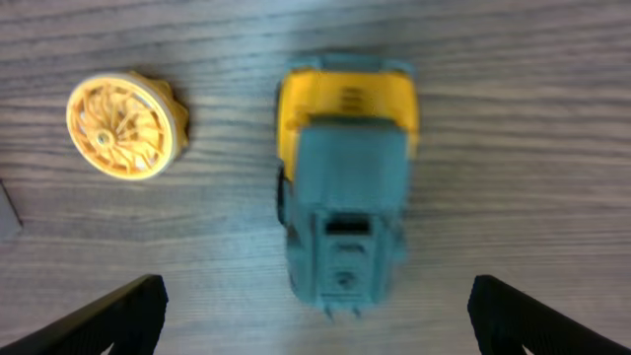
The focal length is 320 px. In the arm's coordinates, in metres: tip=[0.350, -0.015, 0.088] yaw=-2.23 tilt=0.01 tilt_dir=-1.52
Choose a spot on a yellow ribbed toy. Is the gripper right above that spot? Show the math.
Yellow ribbed toy: at (125, 114)
Going straight down, the gripper lands at: (312, 240)
Error right in the picture ≈ -0.087 m
Error up in the picture ≈ 0.036 m
Picture right, in the arm's axes = (cos(yaw), sin(yaw)) = (cos(-2.23), sin(-2.23)) = (-0.612, -0.790)
Picture up, in the arm's axes = (-sin(yaw), cos(yaw)) = (0.790, -0.612)
Move = error right × picture right + error up × picture up = -0.087 × (-0.612, -0.790) + 0.036 × (0.790, -0.612) = (0.082, 0.047) m
New position = tip + move = (0.350, -0.015) + (0.082, 0.047) = (0.432, 0.032) m
Distance to move = √(0.082² + 0.047²) = 0.095 m
Lined up (within 0.02 m)? 0.095 ≥ 0.02, so no
